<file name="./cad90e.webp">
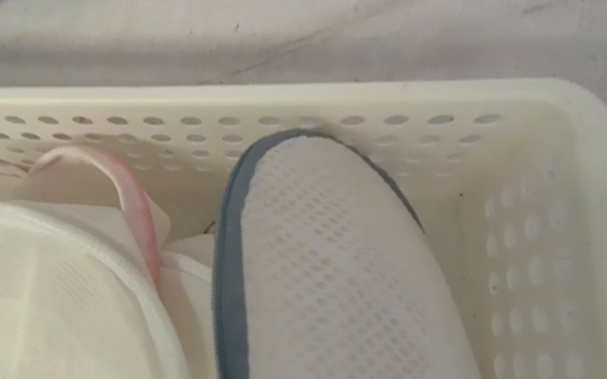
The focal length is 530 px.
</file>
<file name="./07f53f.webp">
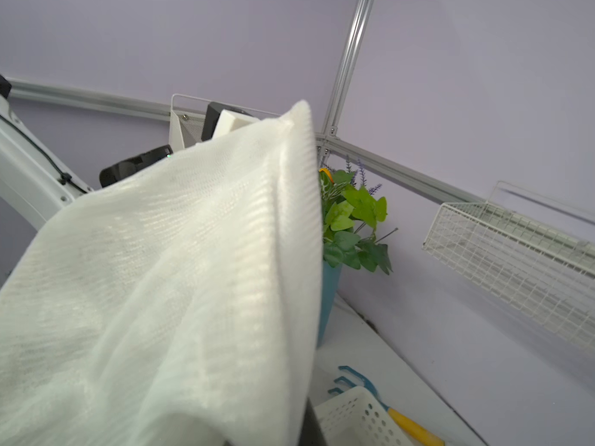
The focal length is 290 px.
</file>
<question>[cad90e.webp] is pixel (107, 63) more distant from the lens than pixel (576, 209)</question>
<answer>yep</answer>
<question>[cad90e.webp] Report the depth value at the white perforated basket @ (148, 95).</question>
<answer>18.7 cm</answer>
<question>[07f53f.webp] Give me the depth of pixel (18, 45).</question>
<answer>46.7 cm</answer>
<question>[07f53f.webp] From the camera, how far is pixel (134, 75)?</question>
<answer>58.2 cm</answer>
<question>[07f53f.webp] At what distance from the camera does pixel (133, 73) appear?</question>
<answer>58.1 cm</answer>
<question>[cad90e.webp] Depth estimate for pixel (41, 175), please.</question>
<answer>20.6 cm</answer>
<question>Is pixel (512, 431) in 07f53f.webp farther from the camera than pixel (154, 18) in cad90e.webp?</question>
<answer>yep</answer>
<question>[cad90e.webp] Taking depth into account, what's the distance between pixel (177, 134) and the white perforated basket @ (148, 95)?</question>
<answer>2.4 cm</answer>
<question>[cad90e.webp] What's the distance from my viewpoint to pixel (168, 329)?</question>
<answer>16.7 cm</answer>
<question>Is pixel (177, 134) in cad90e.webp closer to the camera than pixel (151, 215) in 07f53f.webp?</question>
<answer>nope</answer>
